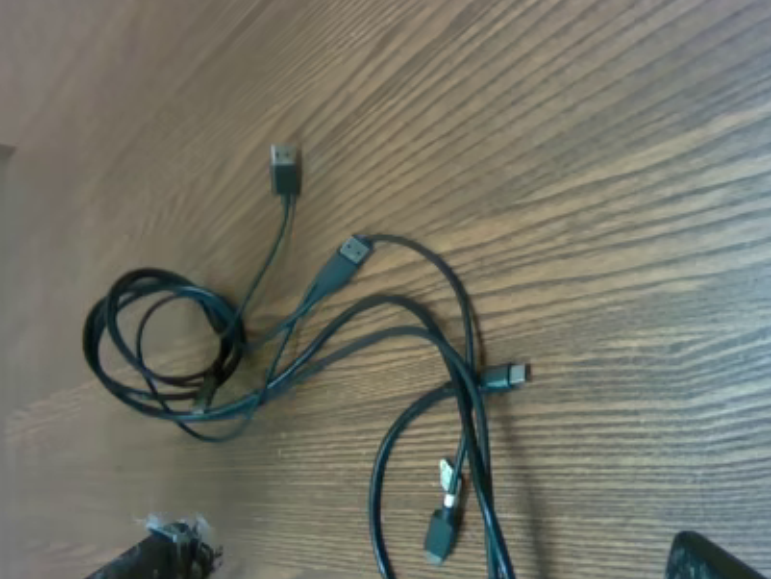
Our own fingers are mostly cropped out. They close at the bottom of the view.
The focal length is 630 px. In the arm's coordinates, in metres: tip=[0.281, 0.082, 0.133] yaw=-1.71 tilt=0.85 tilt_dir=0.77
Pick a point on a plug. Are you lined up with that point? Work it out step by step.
Plug: pixel (285, 158)
Going straight down, the gripper lands at: (741, 458)
Offset right in the picture: about -0.265 m
Offset up in the picture: about 0.157 m
Picture right, in the arm's axes = (cos(yaw), sin(yaw)) = (cos(-1.71), sin(-1.71)) = (-0.139, -0.990)
Picture up, in the arm's axes = (-sin(yaw), cos(yaw)) = (0.990, -0.139)
Move = offset right * picture right + offset up * picture up = -0.265 * (-0.139, -0.990) + 0.157 * (0.990, -0.139) = (0.192, 0.241) m
New position = tip + move = (0.281, 0.082) + (0.192, 0.241) = (0.473, 0.323) m
Length of the move = sqrt(0.192^2 + 0.241^2) = 0.308 m
Lined up (within 0.02 m)? 0.308 >= 0.02, so no
